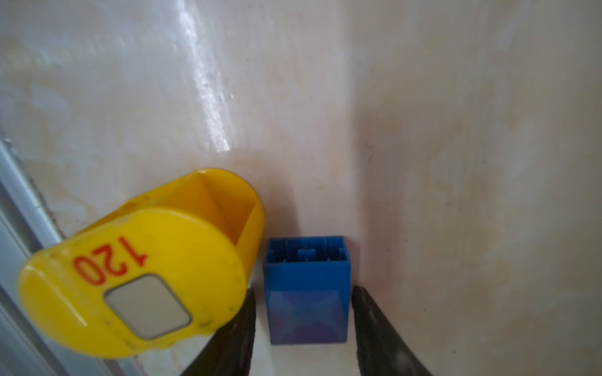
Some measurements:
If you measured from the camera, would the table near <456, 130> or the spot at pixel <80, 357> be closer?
the table near <456, 130>
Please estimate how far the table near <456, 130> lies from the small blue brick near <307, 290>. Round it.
8 cm
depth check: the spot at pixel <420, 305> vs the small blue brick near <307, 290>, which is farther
the spot at pixel <420, 305>
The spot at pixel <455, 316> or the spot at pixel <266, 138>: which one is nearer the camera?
the spot at pixel <266, 138>
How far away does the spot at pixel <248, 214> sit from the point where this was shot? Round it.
7 cm
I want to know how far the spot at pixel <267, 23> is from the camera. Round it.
6 cm
